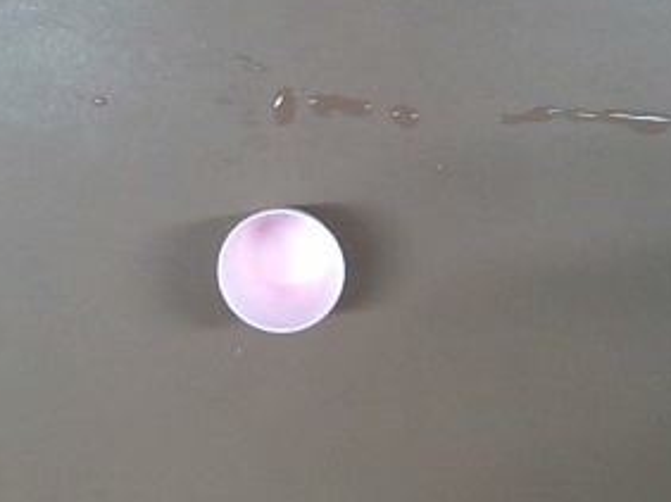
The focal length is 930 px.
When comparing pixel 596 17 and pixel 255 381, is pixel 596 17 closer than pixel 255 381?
Yes

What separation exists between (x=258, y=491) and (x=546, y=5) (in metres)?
0.397

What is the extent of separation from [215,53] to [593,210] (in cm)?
28.2

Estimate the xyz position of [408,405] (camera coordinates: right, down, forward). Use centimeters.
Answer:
(5.1, 11.0, 67.1)

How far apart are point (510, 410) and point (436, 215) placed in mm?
151

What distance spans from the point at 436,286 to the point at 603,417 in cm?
15.4

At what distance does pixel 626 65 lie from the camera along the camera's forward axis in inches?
24.80

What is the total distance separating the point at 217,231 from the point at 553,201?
0.765 feet

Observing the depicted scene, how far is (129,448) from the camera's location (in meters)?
0.671

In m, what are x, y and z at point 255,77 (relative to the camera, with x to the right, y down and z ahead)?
(-0.055, -0.119, 0.623)

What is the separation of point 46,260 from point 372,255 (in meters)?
0.230

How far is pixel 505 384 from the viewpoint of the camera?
0.670 m

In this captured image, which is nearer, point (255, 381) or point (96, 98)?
point (96, 98)

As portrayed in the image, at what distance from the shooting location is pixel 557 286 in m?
0.658

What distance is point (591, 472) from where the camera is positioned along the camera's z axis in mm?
684

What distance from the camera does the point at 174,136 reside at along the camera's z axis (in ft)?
2.064

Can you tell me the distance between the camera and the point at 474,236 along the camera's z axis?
64.9cm

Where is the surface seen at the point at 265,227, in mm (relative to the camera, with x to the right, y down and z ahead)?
(-49, -17, 638)

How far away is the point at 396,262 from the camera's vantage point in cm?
65.1

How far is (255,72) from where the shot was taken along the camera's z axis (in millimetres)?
623
